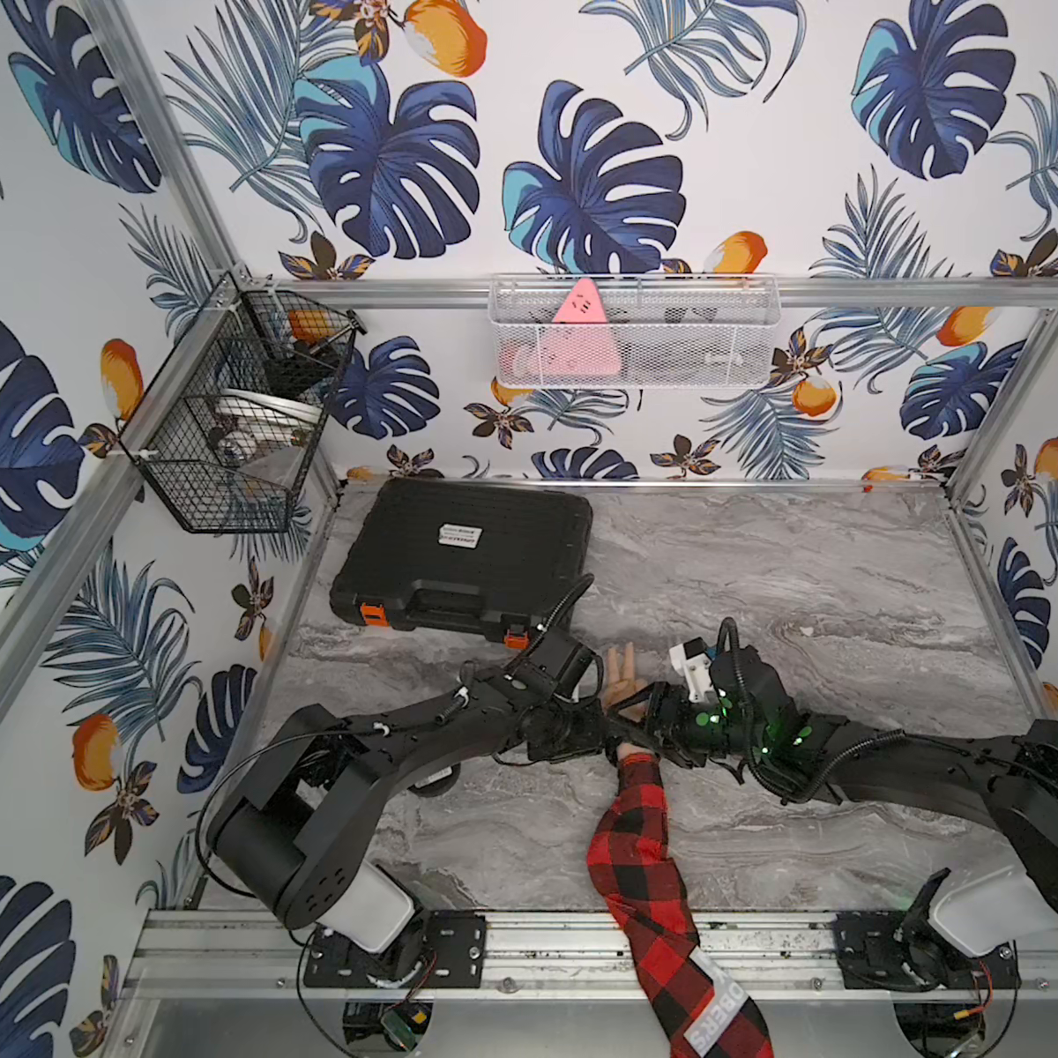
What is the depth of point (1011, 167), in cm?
83.7
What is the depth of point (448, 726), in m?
0.560
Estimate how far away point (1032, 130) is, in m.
0.807
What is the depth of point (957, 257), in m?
0.931
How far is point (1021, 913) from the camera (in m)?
0.539
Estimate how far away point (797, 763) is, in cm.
63.9
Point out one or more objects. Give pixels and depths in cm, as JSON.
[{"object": "black plastic tool case", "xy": [486, 555], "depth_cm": 106.7}, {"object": "pink triangle card", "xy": [579, 342], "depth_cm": 92.8}, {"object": "black wire basket", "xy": [238, 413], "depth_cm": 80.7}]
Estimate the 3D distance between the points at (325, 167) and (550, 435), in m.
0.518
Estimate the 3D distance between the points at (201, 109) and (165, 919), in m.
0.976
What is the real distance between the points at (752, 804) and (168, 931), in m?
0.736
